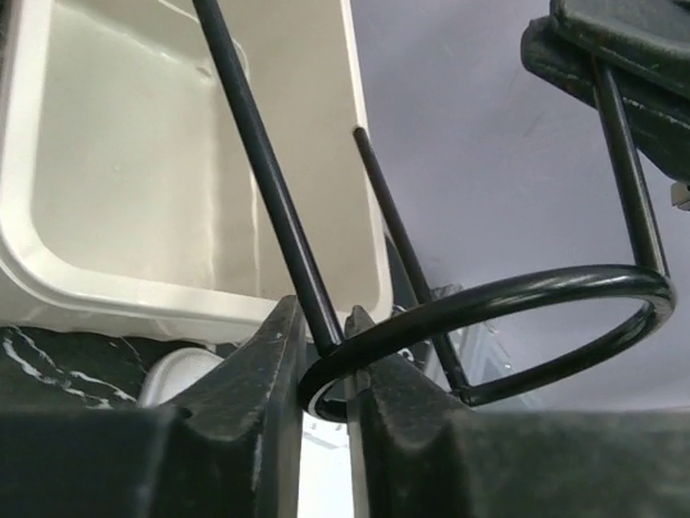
to reach the white plastic tub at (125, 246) do the jaws go right? True or false?
false
How far past the fingertips, in the pointing direction, is the white plastic tub, in centimeters?
15.9
